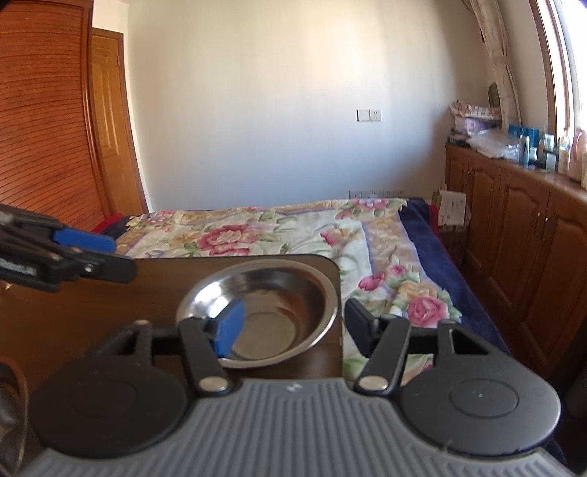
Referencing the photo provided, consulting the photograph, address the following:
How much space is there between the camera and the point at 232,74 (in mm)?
1688

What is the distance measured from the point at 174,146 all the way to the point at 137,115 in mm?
513

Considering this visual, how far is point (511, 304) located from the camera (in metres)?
0.962

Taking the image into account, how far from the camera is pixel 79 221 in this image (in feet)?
3.181

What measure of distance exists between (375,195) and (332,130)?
57.5 cm

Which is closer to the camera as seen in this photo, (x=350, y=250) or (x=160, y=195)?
(x=350, y=250)

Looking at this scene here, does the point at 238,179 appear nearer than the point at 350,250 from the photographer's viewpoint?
No

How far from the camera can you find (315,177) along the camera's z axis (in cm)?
195.4

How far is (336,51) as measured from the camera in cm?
153.5

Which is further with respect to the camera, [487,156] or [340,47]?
[340,47]

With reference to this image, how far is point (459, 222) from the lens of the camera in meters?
1.504

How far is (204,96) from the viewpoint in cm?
177.9

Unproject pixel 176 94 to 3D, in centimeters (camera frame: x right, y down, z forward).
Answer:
(-97.6, -117.7, 178.3)

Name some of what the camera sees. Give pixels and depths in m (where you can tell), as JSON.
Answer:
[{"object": "wooden wardrobe", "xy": [40, 117]}, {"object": "bowl", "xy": [268, 308], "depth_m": 0.235}, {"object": "table", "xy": [92, 308], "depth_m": 0.266}]

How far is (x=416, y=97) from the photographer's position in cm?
158.8

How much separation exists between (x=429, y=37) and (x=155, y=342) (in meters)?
2.208

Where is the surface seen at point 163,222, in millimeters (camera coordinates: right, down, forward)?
(-697, -99, 1285)

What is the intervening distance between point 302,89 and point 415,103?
806 mm
